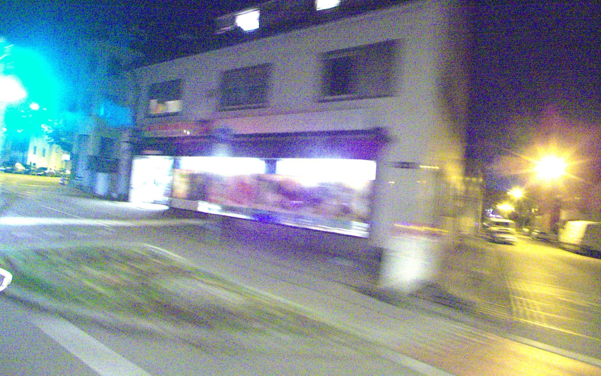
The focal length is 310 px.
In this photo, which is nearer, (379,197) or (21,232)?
(21,232)

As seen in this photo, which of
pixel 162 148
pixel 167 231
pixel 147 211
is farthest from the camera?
pixel 162 148

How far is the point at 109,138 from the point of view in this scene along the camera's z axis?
2260cm

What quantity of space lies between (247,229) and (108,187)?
1168 centimetres

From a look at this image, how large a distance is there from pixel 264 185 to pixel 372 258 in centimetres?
451

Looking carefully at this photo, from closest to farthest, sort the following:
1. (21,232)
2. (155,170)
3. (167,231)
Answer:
1. (21,232)
2. (167,231)
3. (155,170)

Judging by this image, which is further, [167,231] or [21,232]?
[167,231]

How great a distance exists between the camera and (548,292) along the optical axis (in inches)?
311

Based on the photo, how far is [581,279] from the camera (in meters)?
10.8

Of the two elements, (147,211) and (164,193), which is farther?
(164,193)

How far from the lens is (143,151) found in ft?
49.0

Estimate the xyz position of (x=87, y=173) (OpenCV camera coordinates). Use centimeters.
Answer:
(-1250, -127, 1804)

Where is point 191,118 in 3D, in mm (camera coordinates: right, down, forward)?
(-5041, -3406, 14061)

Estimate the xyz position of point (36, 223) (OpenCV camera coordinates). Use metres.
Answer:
(-6.28, 0.61, 7.31)

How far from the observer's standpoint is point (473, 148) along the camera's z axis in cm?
890

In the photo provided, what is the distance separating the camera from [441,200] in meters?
11.8

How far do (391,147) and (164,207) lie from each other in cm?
1050

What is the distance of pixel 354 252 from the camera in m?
9.20

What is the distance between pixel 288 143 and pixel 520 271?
9.65 m

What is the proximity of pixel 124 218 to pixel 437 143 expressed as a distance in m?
10.5

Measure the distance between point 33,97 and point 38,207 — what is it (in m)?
6.38

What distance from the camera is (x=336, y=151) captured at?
9650 mm

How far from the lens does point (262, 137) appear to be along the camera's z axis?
1174 cm
